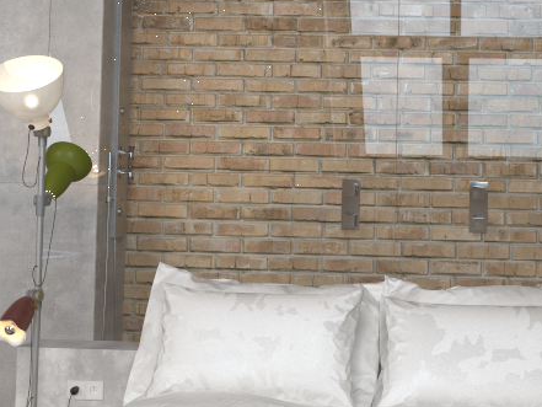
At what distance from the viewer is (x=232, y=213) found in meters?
4.38

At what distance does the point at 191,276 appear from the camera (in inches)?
164

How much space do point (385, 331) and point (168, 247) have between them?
3.23 ft

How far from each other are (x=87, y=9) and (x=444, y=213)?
165 cm

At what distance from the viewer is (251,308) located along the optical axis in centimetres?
383

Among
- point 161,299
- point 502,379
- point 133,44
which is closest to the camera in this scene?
point 502,379

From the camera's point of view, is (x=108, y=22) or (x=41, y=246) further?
(x=108, y=22)

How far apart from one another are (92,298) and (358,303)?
47.4 inches

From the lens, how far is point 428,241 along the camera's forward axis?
4242 millimetres

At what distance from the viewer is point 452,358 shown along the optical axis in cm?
363

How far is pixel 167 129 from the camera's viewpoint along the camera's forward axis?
4424 mm

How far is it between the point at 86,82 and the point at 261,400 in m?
1.59

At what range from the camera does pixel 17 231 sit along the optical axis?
17.1 ft

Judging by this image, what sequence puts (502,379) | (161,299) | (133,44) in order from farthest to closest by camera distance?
(133,44), (161,299), (502,379)

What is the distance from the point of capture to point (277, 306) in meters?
3.82

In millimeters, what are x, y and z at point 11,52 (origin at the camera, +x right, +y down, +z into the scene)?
(-1191, -704, 5206)

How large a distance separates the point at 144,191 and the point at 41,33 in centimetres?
117

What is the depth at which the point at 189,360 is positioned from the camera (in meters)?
3.77

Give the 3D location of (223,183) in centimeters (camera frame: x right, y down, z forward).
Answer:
(-19, -8, 439)

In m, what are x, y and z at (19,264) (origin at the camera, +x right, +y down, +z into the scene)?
(-1.14, 0.28, 5.22)

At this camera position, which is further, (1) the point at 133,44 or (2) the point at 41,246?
(1) the point at 133,44

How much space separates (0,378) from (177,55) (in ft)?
5.99

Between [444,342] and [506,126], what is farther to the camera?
[506,126]
